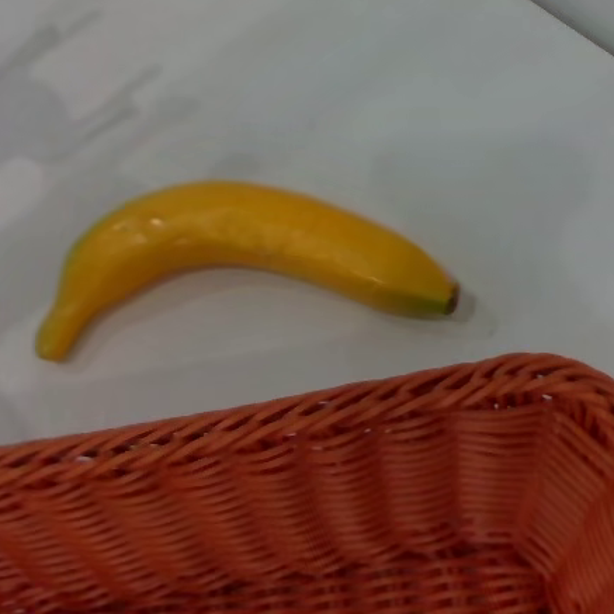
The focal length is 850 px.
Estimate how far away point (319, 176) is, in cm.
43.2
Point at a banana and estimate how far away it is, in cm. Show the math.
Pixel: (226, 242)
Opposite edges: (61, 279), (407, 239)
Size in the image = √((407 − 61)² + (279 − 239)²) = 348 px
Actual size ≈ 15.8 cm
Depth = focal length × actual size / size in the image = 850 × 15.8 / 348 = 38.6 cm
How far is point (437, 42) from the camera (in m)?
0.466
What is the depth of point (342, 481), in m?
0.292
